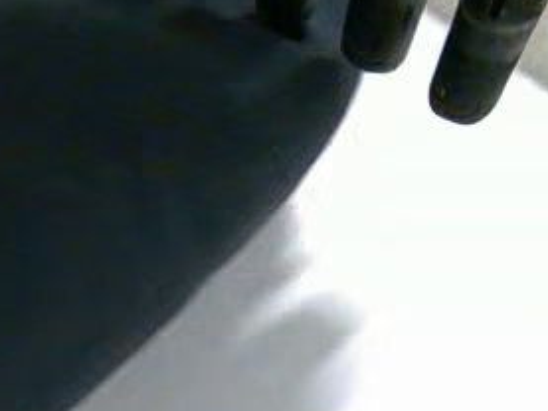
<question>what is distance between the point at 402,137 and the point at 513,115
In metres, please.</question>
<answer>0.160 m.</answer>
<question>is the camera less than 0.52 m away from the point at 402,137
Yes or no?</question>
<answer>Yes.</answer>
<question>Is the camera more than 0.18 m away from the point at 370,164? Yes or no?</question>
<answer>Yes.</answer>
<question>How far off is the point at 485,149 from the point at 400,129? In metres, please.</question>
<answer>0.059 m.</answer>
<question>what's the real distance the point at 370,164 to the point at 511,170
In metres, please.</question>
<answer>0.111 m.</answer>
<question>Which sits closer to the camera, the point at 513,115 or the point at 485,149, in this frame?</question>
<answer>The point at 485,149.</answer>
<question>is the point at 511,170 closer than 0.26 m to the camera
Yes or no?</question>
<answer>No.</answer>
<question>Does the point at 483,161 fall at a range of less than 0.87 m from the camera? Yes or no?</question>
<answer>Yes.</answer>
